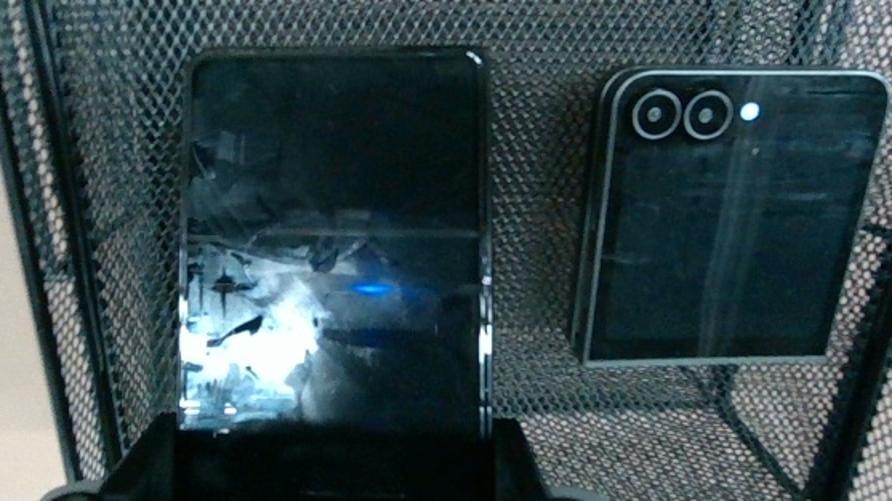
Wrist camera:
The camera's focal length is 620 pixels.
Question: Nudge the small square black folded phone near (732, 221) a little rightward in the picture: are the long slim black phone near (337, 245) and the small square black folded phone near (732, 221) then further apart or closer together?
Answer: Further apart.

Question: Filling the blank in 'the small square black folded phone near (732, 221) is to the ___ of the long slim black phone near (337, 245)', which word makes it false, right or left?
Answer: Left.

